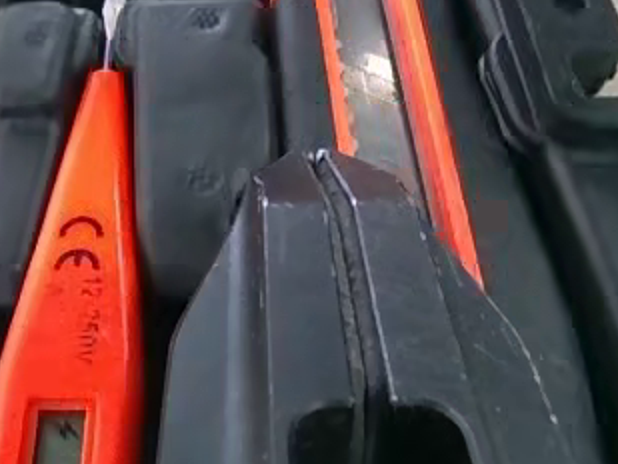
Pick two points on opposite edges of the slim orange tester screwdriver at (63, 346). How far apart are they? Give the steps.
True size ≈ 1.7 cm
Endpoints: (6, 337), (142, 360)
Size in pixels = √((142 - 6)² + (360 - 337)²) = 138 px
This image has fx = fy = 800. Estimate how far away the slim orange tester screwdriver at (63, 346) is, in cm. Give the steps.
Depth = focal length · true size / size in pixels = 800 · 1.7 / 138 = 9.9 cm
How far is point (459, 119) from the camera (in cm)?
11.5
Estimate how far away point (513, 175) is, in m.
0.11
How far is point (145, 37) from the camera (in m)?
0.12
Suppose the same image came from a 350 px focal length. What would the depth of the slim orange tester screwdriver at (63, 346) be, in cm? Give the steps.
Depth = focal length · true size / size in pixels = 350 · 1.7 / 138 = 4.3 cm
